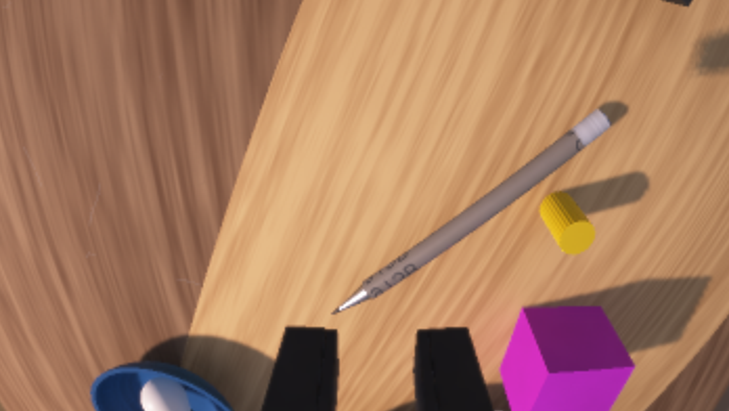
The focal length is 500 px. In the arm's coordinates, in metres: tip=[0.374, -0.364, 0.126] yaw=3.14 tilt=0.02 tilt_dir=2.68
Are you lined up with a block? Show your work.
Block: pixel (564, 368)
Spot straight below the gripper: (368, 153)
Offset right in the picture ≈ 0.084 m
Offset up in the picture ≈ -0.082 m
Picture right, in the arm's axes = (cos(yaw), sin(yaw)) = (cos(3.14), sin(3.14)) = (-1.000, 0.002)
Picture up, in the arm's axes = (-sin(yaw), cos(yaw)) = (-0.002, -1.000)
Move = offset right * picture right + offset up * picture up = 0.084 * (-1.000, 0.002) + (-0.082) * (-0.002, -1.000) = (-0.084, 0.082) m
New position = tip + move = (0.374, -0.364) + (-0.084, 0.082) = (0.290, -0.282) m
Length of the move = sqrt((-0.084)^2 + 0.082^2) = 0.117 m
Lined up (within 0.02 m)? 0.117 >= 0.02, so no
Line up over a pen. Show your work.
Pen: pixel (480, 210)
Spot straight below the gripper: (368, 153)
Offset right in the picture ≈ 0.045 m
Offset up in the picture ≈ -0.022 m
Picture right, in the arm's axes = (cos(yaw), sin(yaw)) = (cos(3.14), sin(3.14)) = (-1.000, 0.002)
Picture up, in the arm's axes = (-sin(yaw), cos(yaw)) = (-0.002, -1.000)
Move = offset right * picture right + offset up * picture up = 0.045 * (-1.000, 0.002) + (-0.022) * (-0.002, -1.000) = (-0.045, 0.022) m
New position = tip + move = (0.374, -0.364) + (-0.045, 0.022) = (0.329, -0.342) m
Length of the move = sqrt((-0.045)^2 + 0.022^2) = 0.050 m
Already lined up (within 0.02 m)? 0.050 >= 0.02, so no
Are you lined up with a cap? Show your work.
Cap: pixel (566, 223)
Spot straight below the gripper: (368, 153)
Offset right in the picture ≈ 0.077 m
Offset up in the picture ≈ -0.020 m
Picture right, in the arm's axes = (cos(yaw), sin(yaw)) = (cos(3.14), sin(3.14)) = (-1.000, 0.002)
Picture up, in the arm's axes = (-sin(yaw), cos(yaw)) = (-0.002, -1.000)
Move = offset right * picture right + offset up * picture up = 0.077 * (-1.000, 0.002) + (-0.020) * (-0.002, -1.000) = (-0.077, 0.020) m
New position = tip + move = (0.374, -0.364) + (-0.077, 0.020) = (0.297, -0.344) m
Length of the move = sqrt((-0.077)^2 + 0.020^2) = 0.080 m
Lined up (within 0.02 m)? 0.080 >= 0.02, so no
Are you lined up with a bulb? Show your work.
Bulb: pixel (170, 403)
Spot straight below the gripper: (368, 153)
Offset right in the picture ≈ -0.100 m
Offset up in the picture ≈ -0.128 m
Picture right, in the arm's axes = (cos(yaw), sin(yaw)) = (cos(3.14), sin(3.14)) = (-1.000, 0.002)
Picture up, in the arm's axes = (-sin(yaw), cos(yaw)) = (-0.002, -1.000)
Move = offset right * picture right + offset up * picture up = -0.100 * (-1.000, 0.002) + (-0.128) * (-0.002, -1.000) = (0.100, 0.128) m
New position = tip + move = (0.374, -0.364) + (0.100, 0.128) = (0.474, -0.236) m
Length of the move = sqrt(0.100^2 + 0.128^2) = 0.162 m
Lined up (within 0.02 m)? 0.162 >= 0.02, so no
